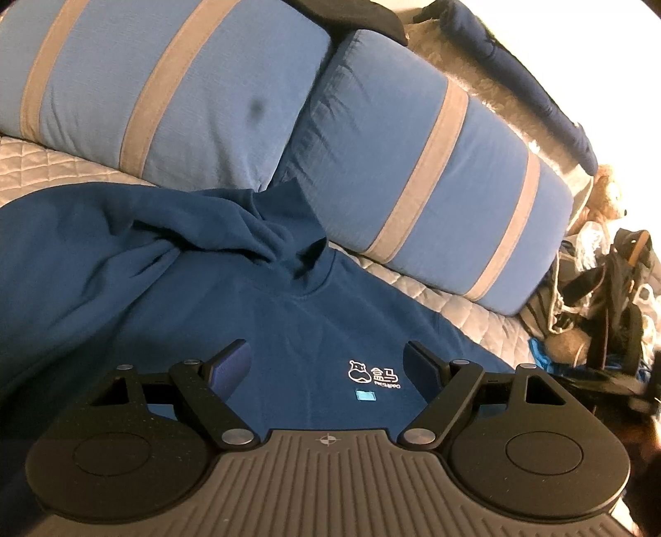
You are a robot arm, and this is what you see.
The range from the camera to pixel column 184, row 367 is 91 millimeters.
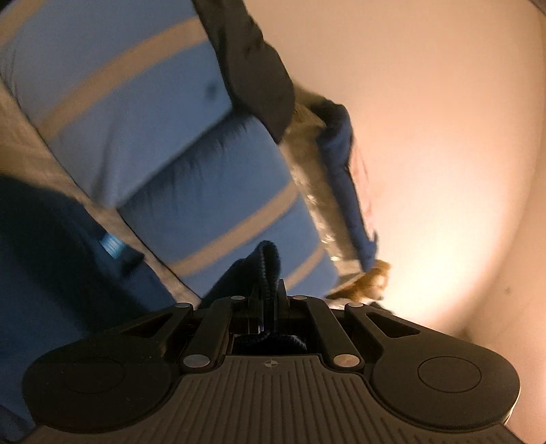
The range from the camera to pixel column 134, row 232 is 426 millimeters.
